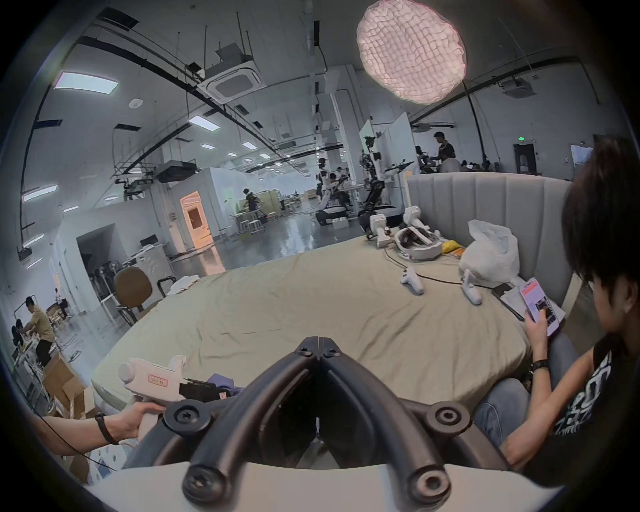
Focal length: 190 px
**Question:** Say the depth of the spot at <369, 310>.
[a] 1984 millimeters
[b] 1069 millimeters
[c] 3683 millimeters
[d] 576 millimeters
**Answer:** d

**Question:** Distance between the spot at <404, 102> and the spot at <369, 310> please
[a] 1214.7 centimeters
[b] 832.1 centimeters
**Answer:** b

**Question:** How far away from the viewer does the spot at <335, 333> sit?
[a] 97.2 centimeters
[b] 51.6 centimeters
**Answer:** b

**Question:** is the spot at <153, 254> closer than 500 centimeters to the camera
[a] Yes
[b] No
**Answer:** a

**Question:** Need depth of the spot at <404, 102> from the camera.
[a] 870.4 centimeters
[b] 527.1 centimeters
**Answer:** b

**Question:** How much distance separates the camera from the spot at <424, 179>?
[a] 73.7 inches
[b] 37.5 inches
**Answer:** b

